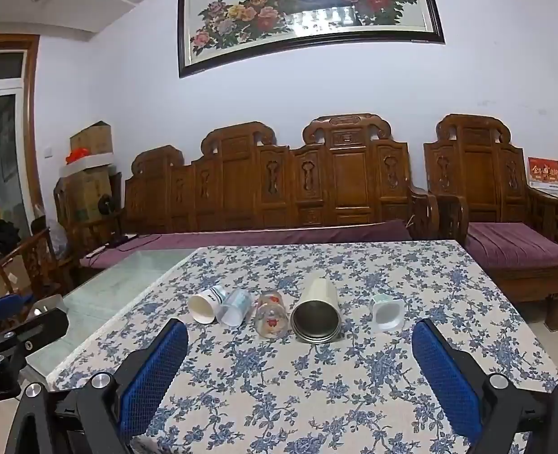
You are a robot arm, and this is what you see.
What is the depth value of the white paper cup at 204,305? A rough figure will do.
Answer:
Roughly 57 centimetres.
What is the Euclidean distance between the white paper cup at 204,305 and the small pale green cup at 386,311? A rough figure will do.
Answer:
They're about 38 centimetres apart.
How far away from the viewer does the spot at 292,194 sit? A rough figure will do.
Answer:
166 centimetres from the camera.
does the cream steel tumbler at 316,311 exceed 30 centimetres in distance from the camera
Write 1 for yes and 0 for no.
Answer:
1
